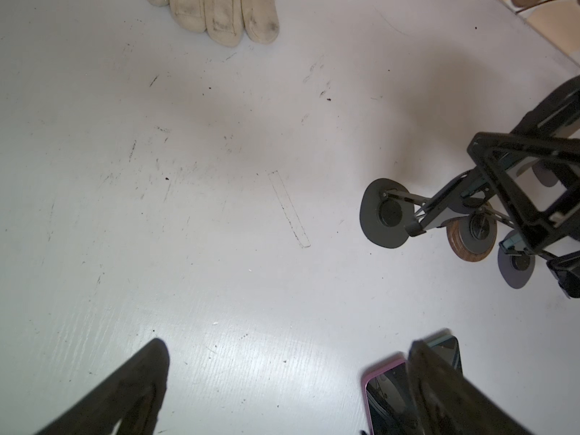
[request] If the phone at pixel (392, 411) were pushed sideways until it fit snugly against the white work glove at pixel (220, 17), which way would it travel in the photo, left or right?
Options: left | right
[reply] left
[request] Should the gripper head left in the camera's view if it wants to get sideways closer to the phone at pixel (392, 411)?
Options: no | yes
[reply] no
